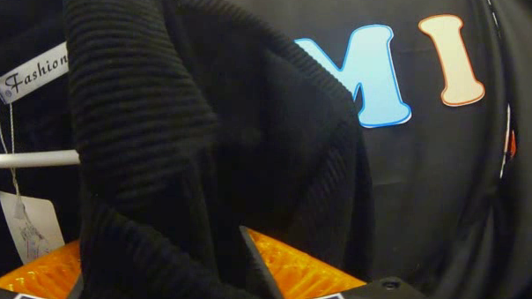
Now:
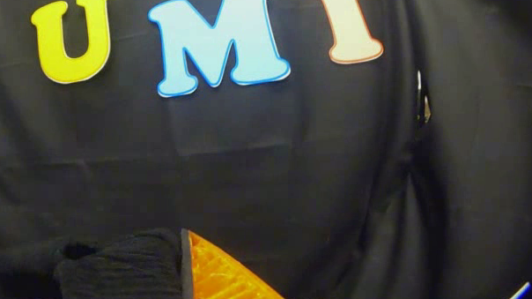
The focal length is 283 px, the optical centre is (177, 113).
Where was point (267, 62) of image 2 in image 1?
[391, 106]
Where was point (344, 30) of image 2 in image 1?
[454, 73]
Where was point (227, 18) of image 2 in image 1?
[354, 62]
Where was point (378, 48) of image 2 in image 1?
[480, 91]
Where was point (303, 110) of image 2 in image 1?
[417, 150]
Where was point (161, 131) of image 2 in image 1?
hidden
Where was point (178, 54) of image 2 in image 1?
hidden
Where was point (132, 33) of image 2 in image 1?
hidden
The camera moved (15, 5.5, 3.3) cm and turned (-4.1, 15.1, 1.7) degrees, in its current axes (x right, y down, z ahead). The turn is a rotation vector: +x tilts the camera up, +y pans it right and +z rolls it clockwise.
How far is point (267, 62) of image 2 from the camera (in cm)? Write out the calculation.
In image 1: (391, 106)
Lens distortion: too large to triangulate
Depth: about 63.0 cm
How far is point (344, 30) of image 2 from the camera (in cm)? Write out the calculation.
In image 1: (454, 73)
Lens distortion: too large to triangulate
Depth: about 59.2 cm
